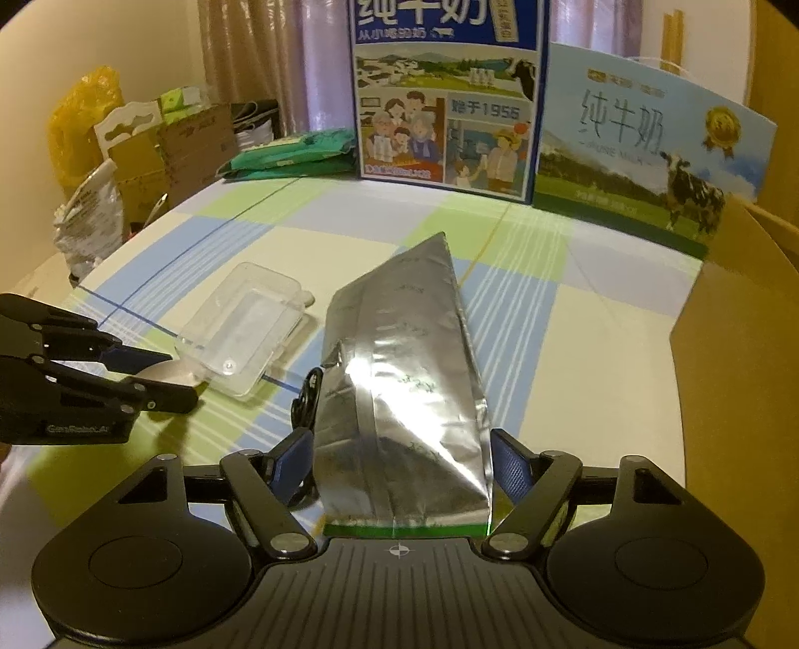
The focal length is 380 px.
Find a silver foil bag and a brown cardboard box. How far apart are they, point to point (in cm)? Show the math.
Silver foil bag: at (400, 440), depth ≈ 15.2 cm
Brown cardboard box: at (176, 161), depth ≈ 88.0 cm
Offset in the image plane ≈ 89.3 cm
Depth offset = 88.0 - 15.2 = 72.8 cm
Distance = √(offset in the image plane² + depth offset²) = √(89.3² + 72.8²) = 115.2 cm
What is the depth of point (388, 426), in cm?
15.6
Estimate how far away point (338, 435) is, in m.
0.166
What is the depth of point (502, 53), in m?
0.290
